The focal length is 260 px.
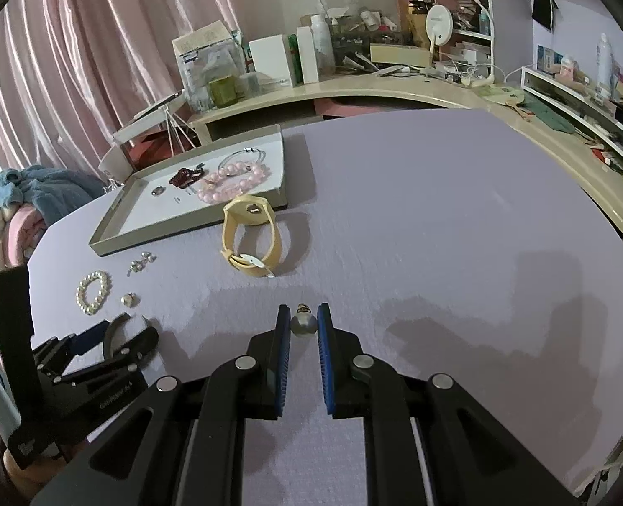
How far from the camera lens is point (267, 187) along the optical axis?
1.003ft

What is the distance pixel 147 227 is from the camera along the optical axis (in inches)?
10.39

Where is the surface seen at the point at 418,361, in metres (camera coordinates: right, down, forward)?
(0.072, 0.072, 0.151)

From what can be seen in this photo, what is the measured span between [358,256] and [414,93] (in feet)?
1.869

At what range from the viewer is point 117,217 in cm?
33.6

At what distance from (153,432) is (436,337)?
171mm

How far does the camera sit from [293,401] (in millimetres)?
148

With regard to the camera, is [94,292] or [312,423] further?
[94,292]

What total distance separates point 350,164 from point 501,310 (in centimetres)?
24.0

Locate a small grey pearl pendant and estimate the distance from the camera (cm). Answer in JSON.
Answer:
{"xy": [303, 325], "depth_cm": 12.7}

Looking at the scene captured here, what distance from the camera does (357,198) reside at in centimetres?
26.5

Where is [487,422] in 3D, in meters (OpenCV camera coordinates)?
(0.049, 0.047, 0.047)

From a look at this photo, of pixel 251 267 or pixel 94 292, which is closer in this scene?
pixel 251 267

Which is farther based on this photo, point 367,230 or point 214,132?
point 214,132

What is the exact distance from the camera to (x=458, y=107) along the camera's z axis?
0.467 m

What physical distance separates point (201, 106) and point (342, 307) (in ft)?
2.544

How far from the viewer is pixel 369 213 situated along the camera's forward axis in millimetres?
247

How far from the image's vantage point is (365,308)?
185 mm
